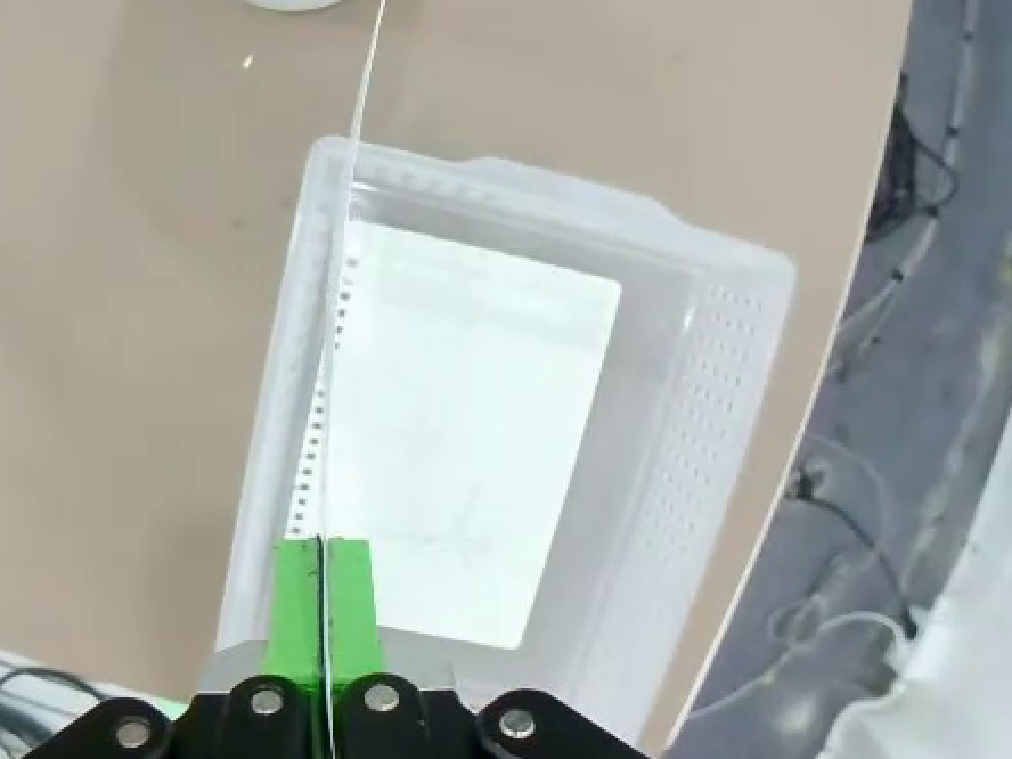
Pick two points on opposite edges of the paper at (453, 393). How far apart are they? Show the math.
Actual size ≈ 20.7 cm
Endpoints: (400, 628), (487, 250)
Size in pixels = √((487 − 400)² + (628 − 250)²) = 388 px
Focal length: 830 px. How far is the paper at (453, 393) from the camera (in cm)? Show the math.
Distance from the camera = focal length × actual size / size in pixels = 830 × 20.7 / 388 = 44.3 cm
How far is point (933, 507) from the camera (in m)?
1.38
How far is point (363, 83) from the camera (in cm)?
38.0
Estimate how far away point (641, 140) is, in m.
0.39
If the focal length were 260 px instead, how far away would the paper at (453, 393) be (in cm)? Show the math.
Distance from the camera = focal length × actual size / size in pixels = 260 × 20.7 / 388 = 13.9 cm
